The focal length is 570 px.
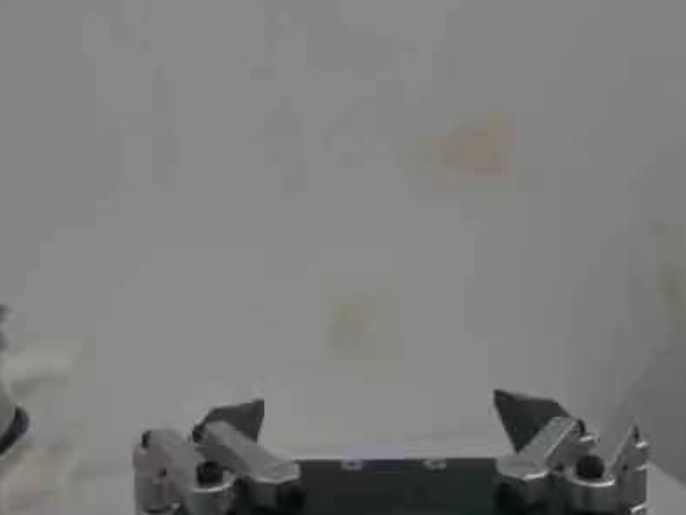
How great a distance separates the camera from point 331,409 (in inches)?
25.20

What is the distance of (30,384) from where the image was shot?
306 mm

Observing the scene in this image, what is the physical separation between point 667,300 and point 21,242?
730mm

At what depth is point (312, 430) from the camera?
25.19 inches

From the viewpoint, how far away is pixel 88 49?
0.607m

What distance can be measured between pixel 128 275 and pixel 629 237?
22.27 inches

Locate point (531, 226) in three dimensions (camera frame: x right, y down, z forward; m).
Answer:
(0.213, -0.034, 0.643)

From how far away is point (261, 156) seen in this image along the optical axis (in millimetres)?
622

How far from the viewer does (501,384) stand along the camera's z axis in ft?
2.129

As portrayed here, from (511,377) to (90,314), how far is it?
0.477 meters

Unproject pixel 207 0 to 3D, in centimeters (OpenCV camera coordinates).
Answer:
(-14.3, -27.0, 61.0)

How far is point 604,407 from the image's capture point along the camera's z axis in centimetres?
65.8

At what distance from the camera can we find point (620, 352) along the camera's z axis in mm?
657

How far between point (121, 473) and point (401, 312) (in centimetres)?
35.3

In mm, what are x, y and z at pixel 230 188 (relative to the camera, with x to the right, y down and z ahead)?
(-122, -74, 622)

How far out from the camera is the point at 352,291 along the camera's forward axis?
2.084 ft

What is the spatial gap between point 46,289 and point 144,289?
0.105 meters

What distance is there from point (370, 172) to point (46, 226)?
354 mm
